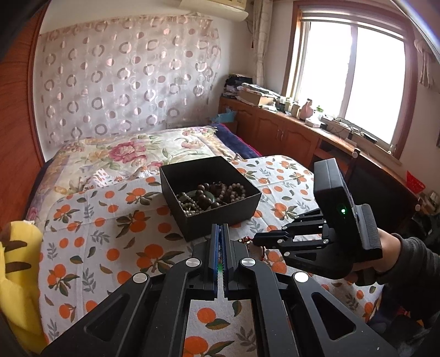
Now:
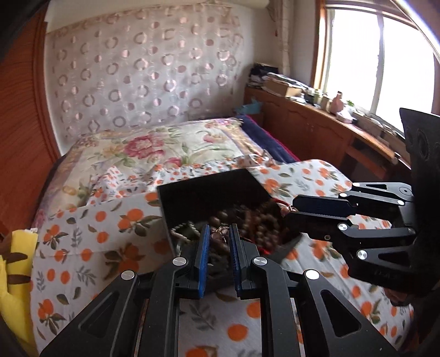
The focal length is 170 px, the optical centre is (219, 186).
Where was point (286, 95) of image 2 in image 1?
[259, 104]
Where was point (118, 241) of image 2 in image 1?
[127, 209]
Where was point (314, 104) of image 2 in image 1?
[285, 112]
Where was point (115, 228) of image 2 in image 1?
[124, 201]
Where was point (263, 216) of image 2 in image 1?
[234, 185]
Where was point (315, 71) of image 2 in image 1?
[287, 80]
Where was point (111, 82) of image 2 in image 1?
[95, 90]
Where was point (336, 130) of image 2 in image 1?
[305, 134]
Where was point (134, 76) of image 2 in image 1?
[117, 85]
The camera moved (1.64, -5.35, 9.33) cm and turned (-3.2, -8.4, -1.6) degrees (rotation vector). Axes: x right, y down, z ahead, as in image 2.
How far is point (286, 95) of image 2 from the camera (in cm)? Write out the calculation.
In image 1: (259, 104)
Lens distortion: too large to triangulate
Depth by eye ≈ 141.4 cm
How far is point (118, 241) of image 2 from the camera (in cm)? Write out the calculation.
In image 1: (127, 209)
Lens distortion: too large to triangulate
Depth by eye ≈ 19.3 cm
